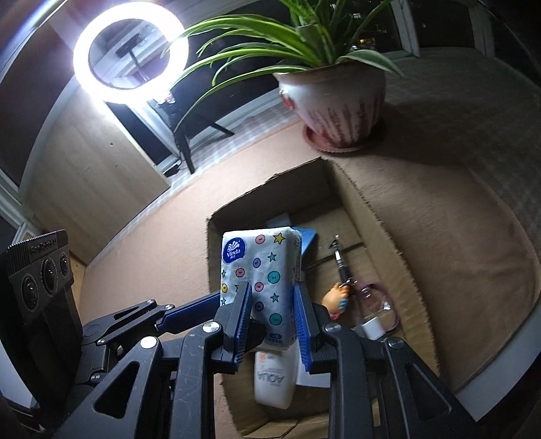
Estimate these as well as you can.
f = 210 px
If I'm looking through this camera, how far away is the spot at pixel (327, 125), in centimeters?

Estimated at 25.5 centimeters.

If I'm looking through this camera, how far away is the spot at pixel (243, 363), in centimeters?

Estimated at 18.4 centimeters.

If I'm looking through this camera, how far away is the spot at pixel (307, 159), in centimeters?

Estimated at 32.9 centimeters.

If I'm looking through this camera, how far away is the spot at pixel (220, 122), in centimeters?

Estimated at 54.4 centimeters.

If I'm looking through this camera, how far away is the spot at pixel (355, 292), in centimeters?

Estimated at 19.7 centimeters.

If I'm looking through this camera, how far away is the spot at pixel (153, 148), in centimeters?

Estimated at 53.6 centimeters.

